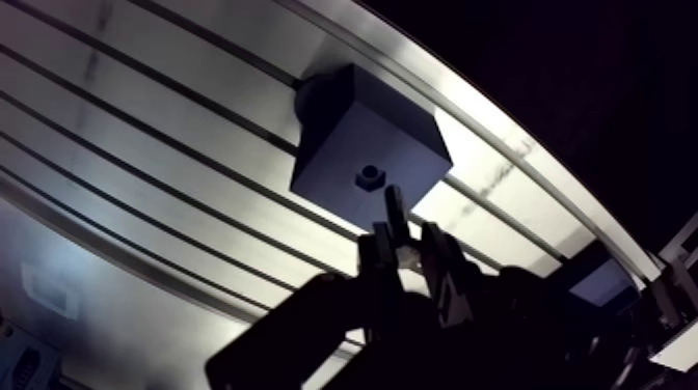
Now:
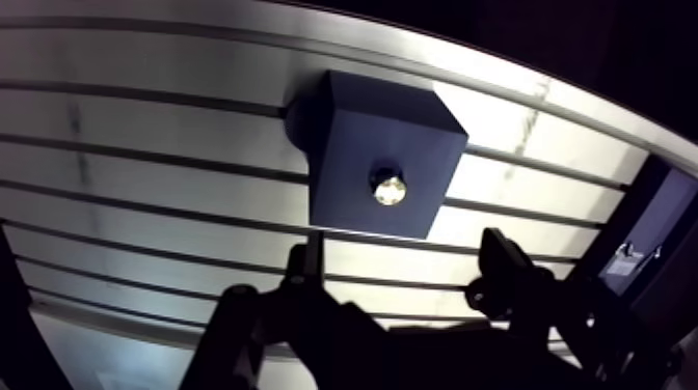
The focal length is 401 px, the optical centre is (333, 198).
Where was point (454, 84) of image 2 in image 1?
[452, 116]
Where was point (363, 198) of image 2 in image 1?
[343, 185]
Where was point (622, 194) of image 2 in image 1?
[559, 264]
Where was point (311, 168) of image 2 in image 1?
[302, 142]
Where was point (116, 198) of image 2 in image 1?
[112, 104]
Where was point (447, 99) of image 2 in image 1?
[442, 126]
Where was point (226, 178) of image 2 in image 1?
[222, 123]
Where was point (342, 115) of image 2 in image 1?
[357, 108]
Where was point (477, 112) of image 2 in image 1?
[462, 146]
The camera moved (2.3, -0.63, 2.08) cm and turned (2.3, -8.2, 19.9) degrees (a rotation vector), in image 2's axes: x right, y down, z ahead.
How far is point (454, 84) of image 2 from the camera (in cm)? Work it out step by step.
In image 1: (452, 116)
Lens distortion: too large to triangulate
Estimated depth ≈ 26.2 cm
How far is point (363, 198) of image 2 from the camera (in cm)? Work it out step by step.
In image 1: (343, 185)
Lens distortion: small
With the camera's turn undone = (343, 185) rotated by (-2.3, 8.2, -19.9) degrees = (398, 188)
Disparity in x = 398 - 363 = 35 px
Pixels from centre = 398 - 333 = 65 px
Depth = (focal length × move right - pixels from centre × move ahead) / disparity = (401 × 2.3 - 65 × 2.08) / 35 = (922.3 - 135.2) / 35 = 787.1 / 35 = 22.5 cm
